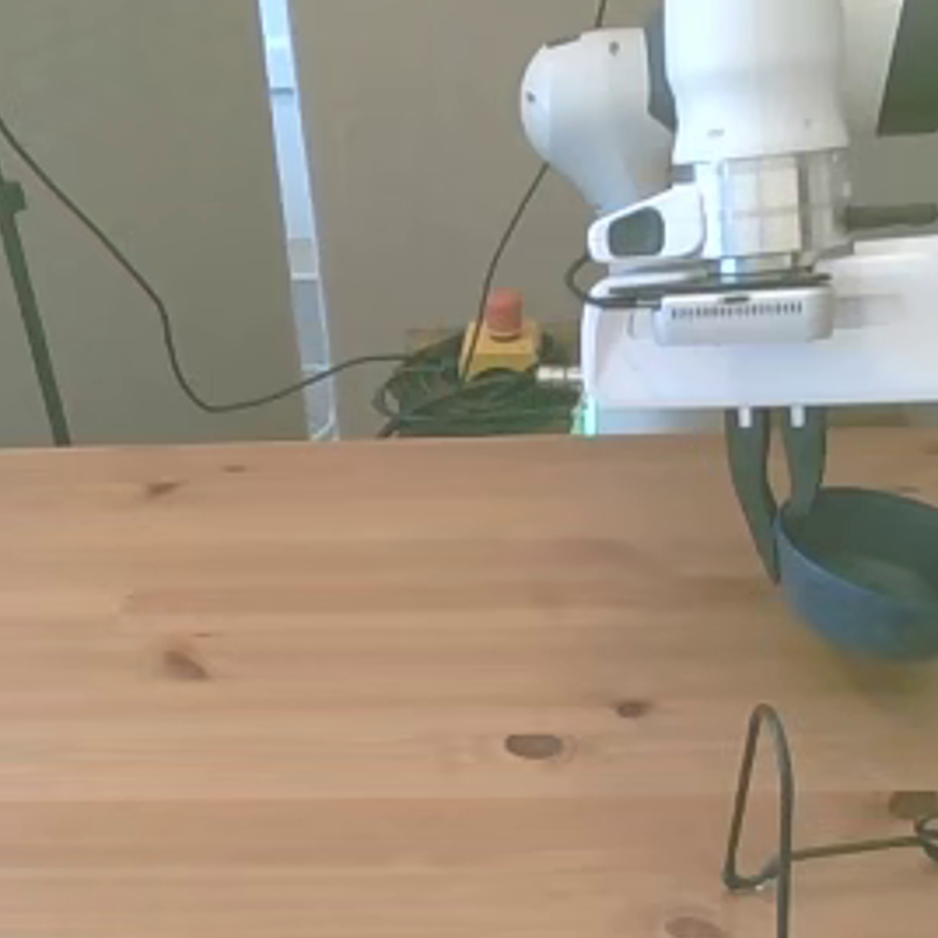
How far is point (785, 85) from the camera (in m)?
0.639
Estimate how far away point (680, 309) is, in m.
0.711
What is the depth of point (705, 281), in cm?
69.9
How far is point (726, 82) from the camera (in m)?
0.643
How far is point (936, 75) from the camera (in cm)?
70.3
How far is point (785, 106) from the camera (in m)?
0.643
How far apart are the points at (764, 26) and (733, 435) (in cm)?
20.4
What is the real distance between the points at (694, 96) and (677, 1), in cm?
4.4
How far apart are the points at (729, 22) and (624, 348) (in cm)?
17.1
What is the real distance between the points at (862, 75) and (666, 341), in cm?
16.9
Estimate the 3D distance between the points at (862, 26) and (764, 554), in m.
0.276
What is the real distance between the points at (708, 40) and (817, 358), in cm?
16.3
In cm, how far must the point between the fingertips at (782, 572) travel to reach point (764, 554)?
1.9
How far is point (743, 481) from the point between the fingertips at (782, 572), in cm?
5.8
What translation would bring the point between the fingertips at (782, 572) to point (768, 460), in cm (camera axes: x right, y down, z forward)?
-1.4, -5.9, -2.7
